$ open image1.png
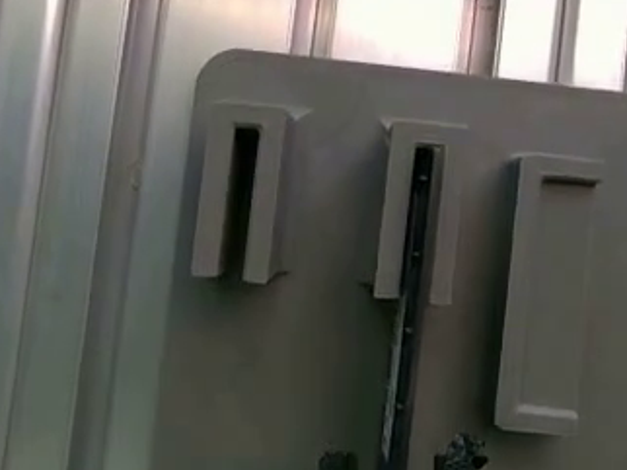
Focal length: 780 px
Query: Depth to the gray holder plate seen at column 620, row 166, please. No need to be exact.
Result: Depth: 172 millimetres.
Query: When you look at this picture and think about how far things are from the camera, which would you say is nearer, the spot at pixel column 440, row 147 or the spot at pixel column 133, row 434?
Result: The spot at pixel column 440, row 147 is closer to the camera.
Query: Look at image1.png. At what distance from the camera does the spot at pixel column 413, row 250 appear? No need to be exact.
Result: Close to 162 millimetres.
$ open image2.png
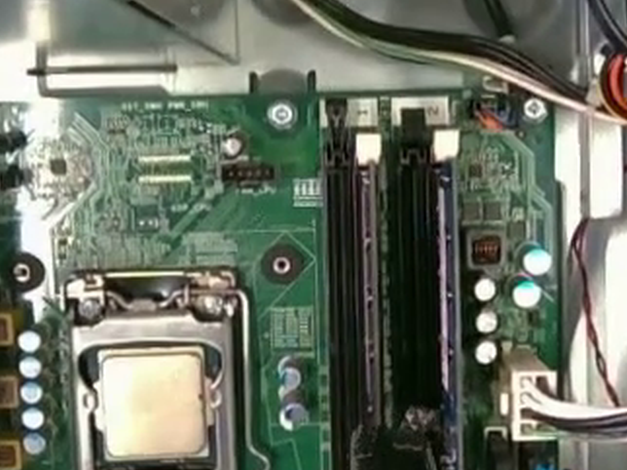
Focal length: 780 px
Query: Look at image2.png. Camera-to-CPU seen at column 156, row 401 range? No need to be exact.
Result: It's about 227 millimetres away.
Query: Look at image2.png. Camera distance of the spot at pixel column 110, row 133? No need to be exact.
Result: 223 millimetres.
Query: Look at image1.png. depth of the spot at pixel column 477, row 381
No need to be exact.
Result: Roughly 176 millimetres from the viewpoint.
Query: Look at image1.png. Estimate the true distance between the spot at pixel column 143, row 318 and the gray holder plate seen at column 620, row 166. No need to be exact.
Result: The distance is about 115 millimetres.
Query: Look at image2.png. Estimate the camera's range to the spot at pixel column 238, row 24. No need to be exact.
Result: Somewhere near 227 millimetres.
